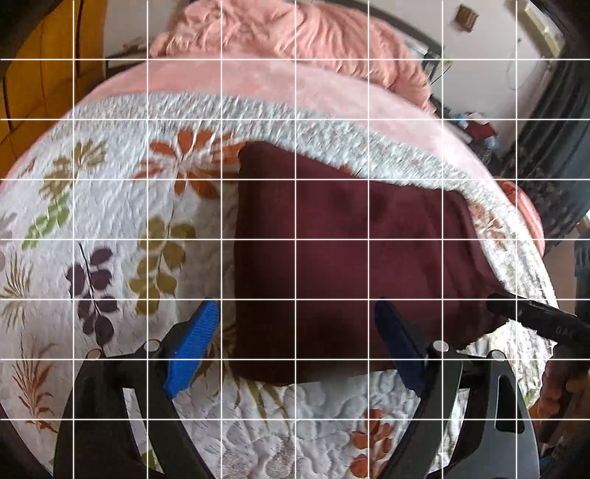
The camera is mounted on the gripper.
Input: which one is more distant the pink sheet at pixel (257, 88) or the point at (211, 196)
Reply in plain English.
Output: That would be the pink sheet at pixel (257, 88).
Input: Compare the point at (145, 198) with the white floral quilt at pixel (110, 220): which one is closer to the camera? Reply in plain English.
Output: It's the white floral quilt at pixel (110, 220).
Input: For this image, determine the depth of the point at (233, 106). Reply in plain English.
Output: The point at (233, 106) sits about 35.8cm away.
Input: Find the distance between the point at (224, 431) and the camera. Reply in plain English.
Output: Estimated at 11.2cm.
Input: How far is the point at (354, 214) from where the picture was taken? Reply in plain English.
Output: Maybe 18.4cm.
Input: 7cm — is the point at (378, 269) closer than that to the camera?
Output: No
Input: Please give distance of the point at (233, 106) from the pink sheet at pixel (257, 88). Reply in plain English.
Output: Roughly 16.6cm in a straight line.
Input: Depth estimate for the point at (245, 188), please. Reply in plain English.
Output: 18.1cm or so.
